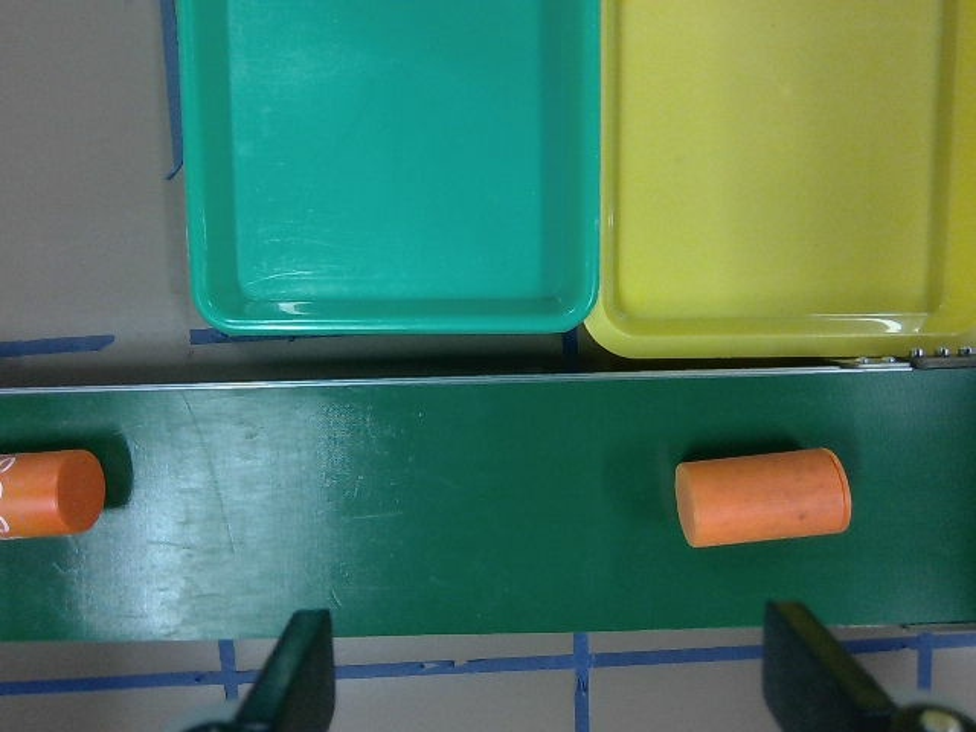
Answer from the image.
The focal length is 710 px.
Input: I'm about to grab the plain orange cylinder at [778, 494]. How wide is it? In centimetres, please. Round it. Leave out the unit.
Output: 5
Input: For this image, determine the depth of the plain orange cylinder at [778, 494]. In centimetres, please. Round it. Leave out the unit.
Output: 38
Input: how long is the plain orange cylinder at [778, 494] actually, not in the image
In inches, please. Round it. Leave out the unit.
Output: 4
